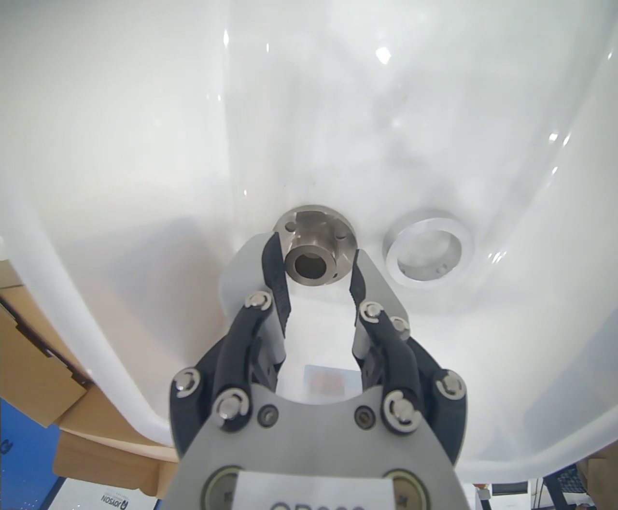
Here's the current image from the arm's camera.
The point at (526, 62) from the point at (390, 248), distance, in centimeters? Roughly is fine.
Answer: About 11 centimeters.
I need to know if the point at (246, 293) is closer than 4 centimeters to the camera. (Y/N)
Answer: N.
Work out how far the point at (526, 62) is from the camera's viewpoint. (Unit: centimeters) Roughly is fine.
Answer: About 9 centimeters.
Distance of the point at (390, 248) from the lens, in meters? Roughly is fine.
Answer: About 0.14 meters.
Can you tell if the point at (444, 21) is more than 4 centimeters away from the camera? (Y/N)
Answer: Y.
